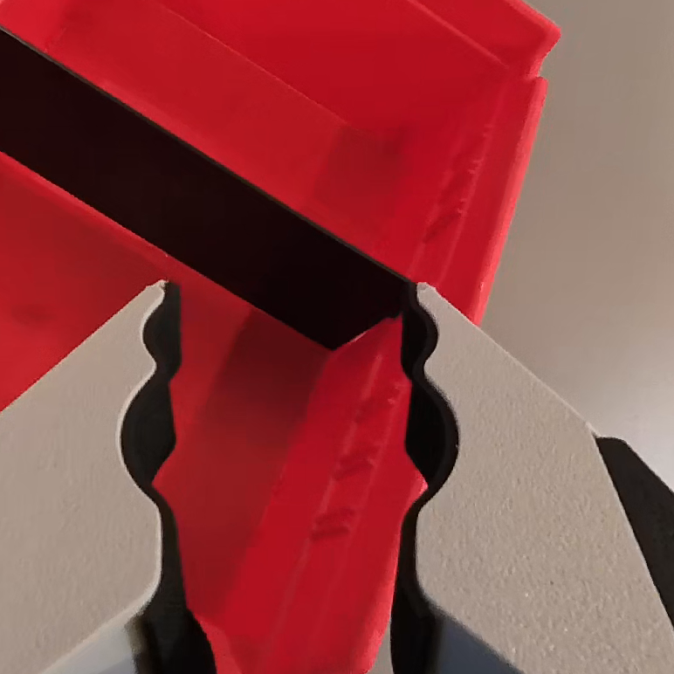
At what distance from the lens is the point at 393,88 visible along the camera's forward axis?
0.360 metres

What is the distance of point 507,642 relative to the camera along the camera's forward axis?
0.068 m

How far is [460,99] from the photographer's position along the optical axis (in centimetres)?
35.3

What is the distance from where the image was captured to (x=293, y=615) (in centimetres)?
21.5

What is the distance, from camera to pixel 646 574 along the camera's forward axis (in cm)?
7.6

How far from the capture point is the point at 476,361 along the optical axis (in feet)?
0.361

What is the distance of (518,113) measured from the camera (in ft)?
0.984

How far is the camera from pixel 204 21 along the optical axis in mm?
361
